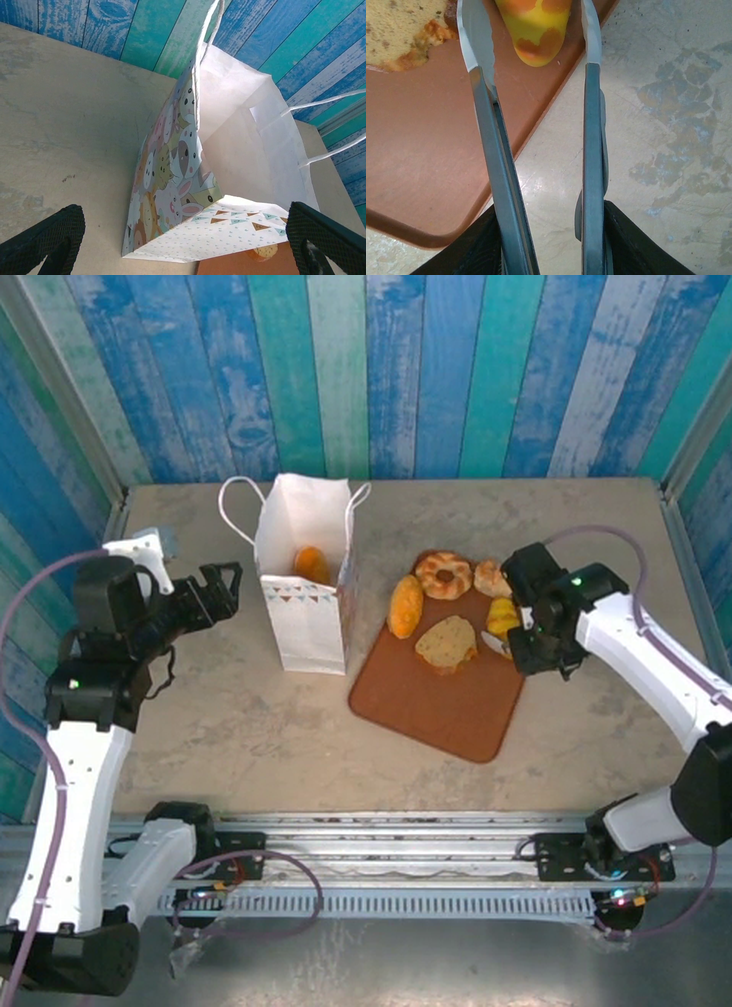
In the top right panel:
Question: Is the brown tray at (x=422, y=143) further left than the gripper is?
A: No B: Yes
Answer: B

Question: What's the distance between the gripper's fingertips and the toast slice at (x=400, y=26)?
A: 325 mm B: 163 mm C: 41 mm D: 82 mm
Answer: B

Question: Left or right of the claw is the yellow-orange roll at (x=533, y=26)?
A: left B: right
Answer: A

Question: What forward distance along the gripper's pointing direction separates the fingertips from the yellow-orange roll at (x=533, y=26)?
A: 105 mm B: 25 mm C: 40 mm D: 65 mm
Answer: A

